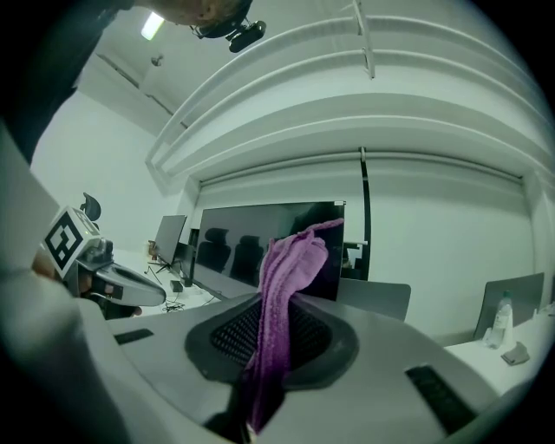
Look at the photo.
Tell me which of the cloth at (282, 295) and the surface at (162, 197) sits nearer to the lens.
cloth at (282, 295)

Tell me which of the surface at (259, 244) and the surface at (187, 139) sits nearer to the lens.
surface at (259, 244)

Tell me which of the surface at (293, 196) and the surface at (190, 238) sits nearer to the lens.
surface at (293, 196)

Tell me which of the surface at (235, 157) and the surface at (330, 235) sits nearer to the lens.
surface at (330, 235)

Determine the distance from the cloth at (282, 295) to the surface at (162, 197). [centimetres] Roughly is fine.
240

need distance the surface at (235, 157) to the surface at (330, 235)
[centimetres] Roughly is fine.
109

distance the surface at (187, 139) and the surface at (259, 244)
[centimetres] Roughly is fine.
158

